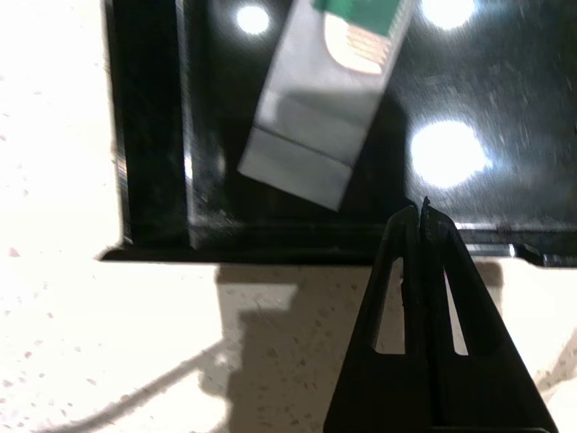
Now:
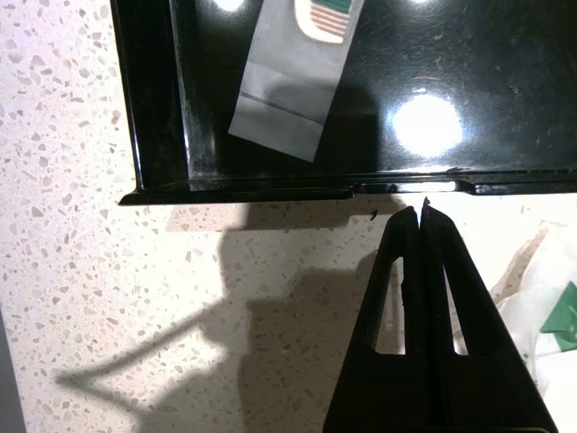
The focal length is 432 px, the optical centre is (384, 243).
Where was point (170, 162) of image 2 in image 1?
[165, 207]
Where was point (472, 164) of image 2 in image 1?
[527, 220]
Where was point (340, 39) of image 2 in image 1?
[378, 68]
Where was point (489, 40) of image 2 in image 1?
[555, 75]
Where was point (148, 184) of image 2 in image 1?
[137, 236]
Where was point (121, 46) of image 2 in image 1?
[114, 67]
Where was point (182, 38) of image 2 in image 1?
[191, 60]
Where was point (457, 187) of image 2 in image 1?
[513, 254]
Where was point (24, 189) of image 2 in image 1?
[1, 225]
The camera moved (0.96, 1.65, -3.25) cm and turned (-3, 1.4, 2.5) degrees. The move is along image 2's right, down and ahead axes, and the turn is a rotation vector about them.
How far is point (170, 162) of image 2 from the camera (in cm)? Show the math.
Same point in image 1: (165, 207)
Lens distortion: small
With the camera's turn undone = (165, 207) rotated by (3, -1.4, -2.5) degrees = (148, 194)
Shift in y = 194 − 162 = 32 px
Pixels from centre = 194 − 243 = -49 px
Depth = (focal length × move down − pixels from centre × move ahead) / shift = (432 × 1.65 − (-49) × (-3.25)) / 32 = (712.8 − 159.25) / 32 = 553.55 / 32 = 17.3 cm
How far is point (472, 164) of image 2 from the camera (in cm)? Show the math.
Same point in image 1: (527, 220)
Lens distortion: small
With the camera's turn undone = (527, 220) rotated by (3, -1.4, -2.5) degrees = (514, 192)
Shift in x = 514 − 472 = 42 px
Pixels from centre = 514 − 384 = 130 px
Depth = (focal length × move right − pixels from centre × move ahead) / shift = (432 × 0.96 − 130 × (-3.25)) / 42 = (414.72 − (-422.5)) / 42 = 837.22 / 42 = 19.9 cm
